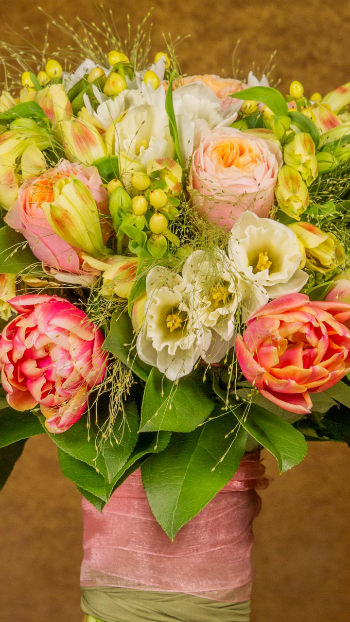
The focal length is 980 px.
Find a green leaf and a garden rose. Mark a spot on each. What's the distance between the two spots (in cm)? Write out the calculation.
Green leaf: pixel (192, 470), depth ~ 51.1 cm
Garden rose: pixel (37, 217), depth ~ 49.5 cm
Gap across the image ~ 15.3 cm
Depth gap = 51.1 - 49.5 = 1.6 cm
Distance = sqrt(gap across the image**2 + depth gap**2) = sqrt(15.3**2 + 1.6**2) = 15.4 cm
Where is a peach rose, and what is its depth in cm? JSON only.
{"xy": [234, 175], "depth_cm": 50.1}
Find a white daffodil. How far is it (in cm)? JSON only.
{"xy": [171, 326], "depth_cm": 49.5}
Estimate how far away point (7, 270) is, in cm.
50.9
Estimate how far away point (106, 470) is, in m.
0.50
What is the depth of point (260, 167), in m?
0.50
